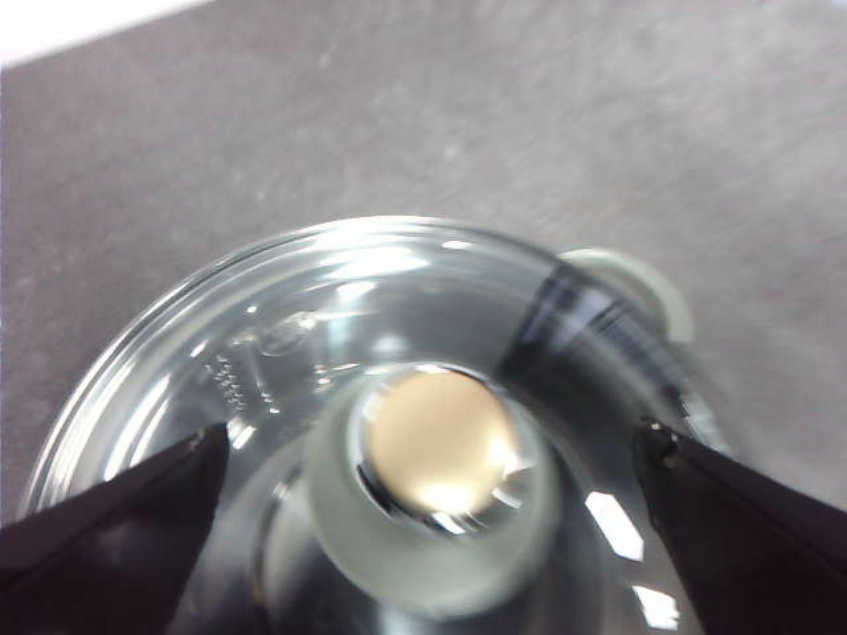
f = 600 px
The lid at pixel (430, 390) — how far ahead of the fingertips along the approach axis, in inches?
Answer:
1.4
